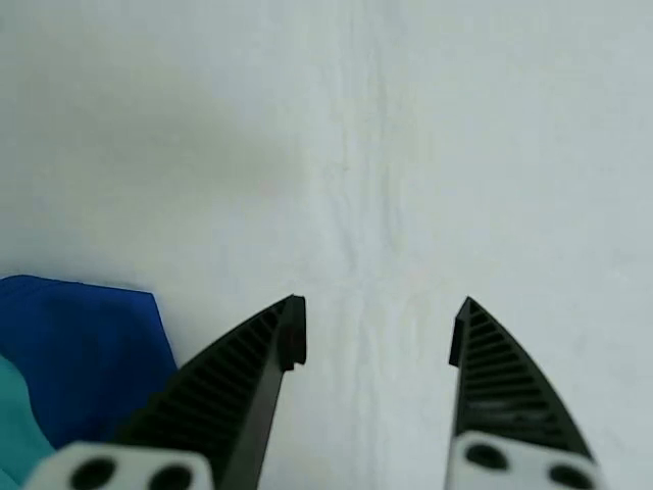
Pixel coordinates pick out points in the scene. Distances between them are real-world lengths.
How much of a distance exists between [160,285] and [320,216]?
0.083 m

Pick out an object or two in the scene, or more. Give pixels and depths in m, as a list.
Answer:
- blue shirt (83, 348): 0.210 m
- teal shirt (15, 434): 0.189 m

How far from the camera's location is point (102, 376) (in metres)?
0.213

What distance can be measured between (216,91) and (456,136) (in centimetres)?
10.0

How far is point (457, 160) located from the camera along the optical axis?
0.190 m

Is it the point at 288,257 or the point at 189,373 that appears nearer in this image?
the point at 189,373

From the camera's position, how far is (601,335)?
0.203m

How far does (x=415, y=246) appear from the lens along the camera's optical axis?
0.658 ft

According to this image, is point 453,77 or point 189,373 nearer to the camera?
point 189,373

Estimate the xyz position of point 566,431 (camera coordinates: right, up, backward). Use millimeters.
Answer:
(42, -32, -81)

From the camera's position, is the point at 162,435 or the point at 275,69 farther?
the point at 275,69

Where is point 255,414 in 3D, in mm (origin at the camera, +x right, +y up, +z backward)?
(-14, -35, -94)

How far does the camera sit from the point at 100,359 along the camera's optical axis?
0.697 feet

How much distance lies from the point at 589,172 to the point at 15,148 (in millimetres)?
245

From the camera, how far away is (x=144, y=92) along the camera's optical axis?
0.194 meters

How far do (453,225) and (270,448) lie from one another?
5.66 inches

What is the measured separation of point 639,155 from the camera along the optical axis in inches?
7.24

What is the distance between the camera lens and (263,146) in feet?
0.641
